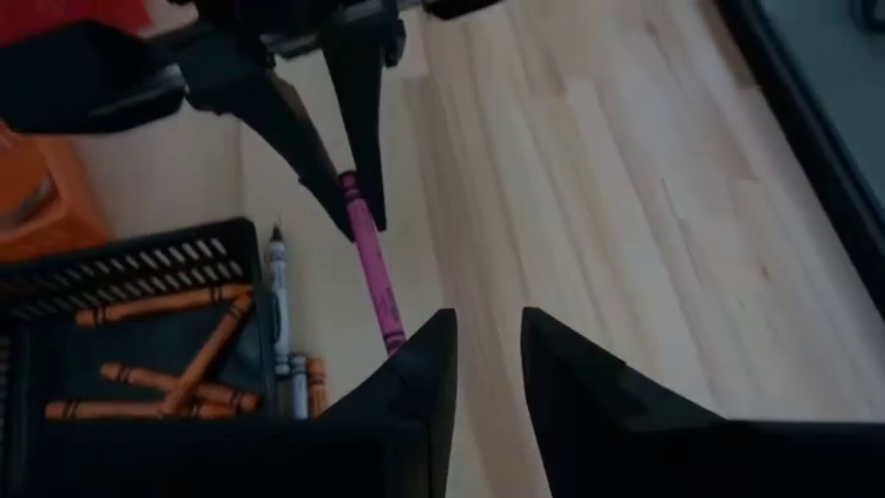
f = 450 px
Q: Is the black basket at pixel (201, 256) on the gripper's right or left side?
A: left
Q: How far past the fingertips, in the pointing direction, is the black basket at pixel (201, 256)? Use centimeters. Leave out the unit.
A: 11.9
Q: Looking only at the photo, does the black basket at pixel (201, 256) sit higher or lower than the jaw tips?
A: higher
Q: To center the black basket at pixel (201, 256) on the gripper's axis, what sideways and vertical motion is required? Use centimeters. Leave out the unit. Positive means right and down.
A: -13.8, 2.8
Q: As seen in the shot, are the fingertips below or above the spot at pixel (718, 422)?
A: above
